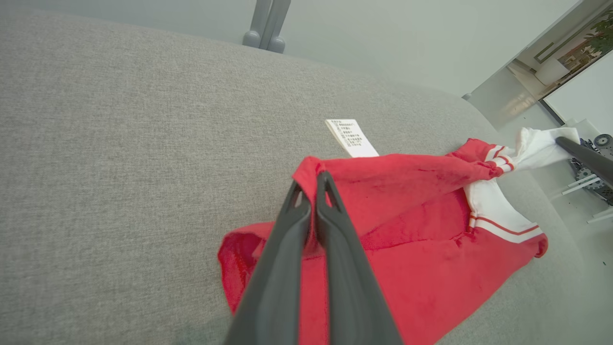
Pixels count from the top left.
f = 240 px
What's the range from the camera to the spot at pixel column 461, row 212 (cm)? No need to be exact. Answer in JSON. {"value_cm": 30}
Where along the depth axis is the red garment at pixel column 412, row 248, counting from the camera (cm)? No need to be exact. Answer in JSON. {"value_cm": 23}
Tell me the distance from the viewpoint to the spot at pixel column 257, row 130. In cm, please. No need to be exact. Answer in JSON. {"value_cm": 23}
